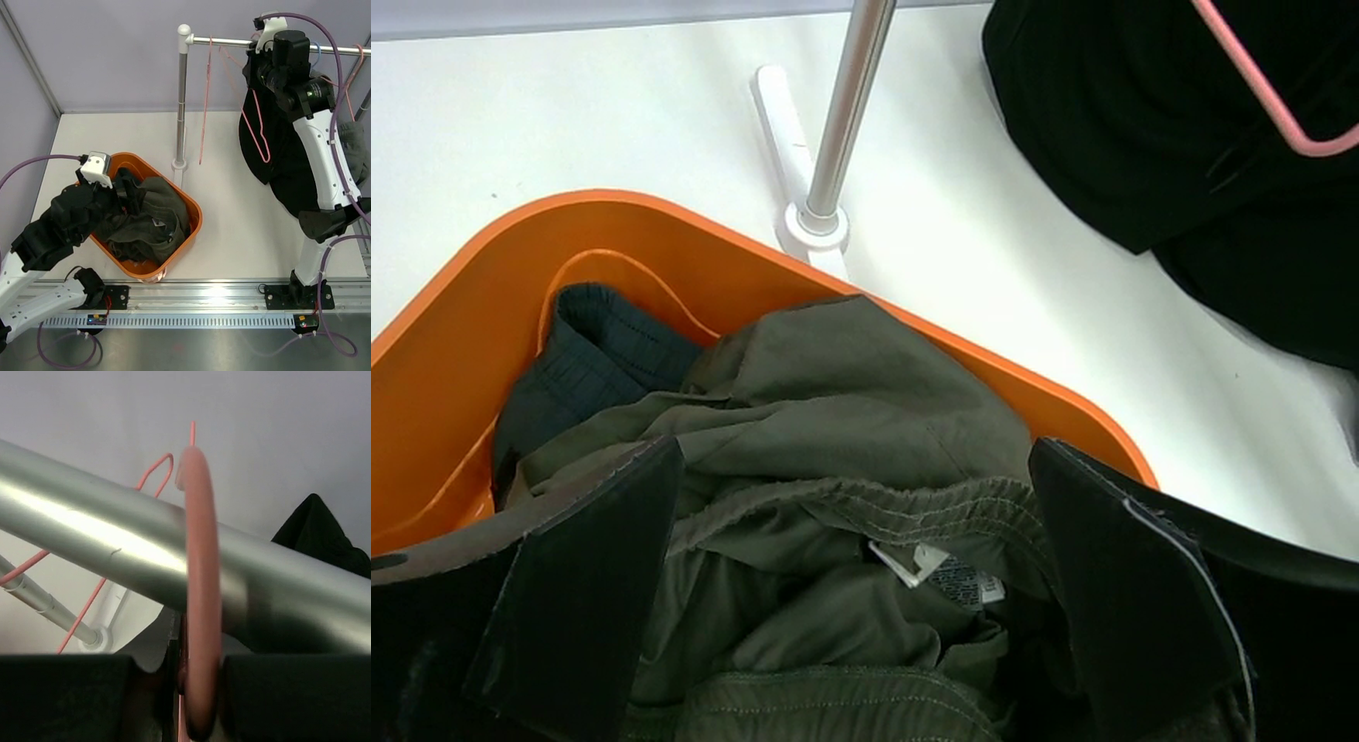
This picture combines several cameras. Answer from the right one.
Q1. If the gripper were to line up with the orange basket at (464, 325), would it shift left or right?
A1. Left.

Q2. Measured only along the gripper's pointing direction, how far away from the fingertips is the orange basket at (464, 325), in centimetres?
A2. 13.1 cm.

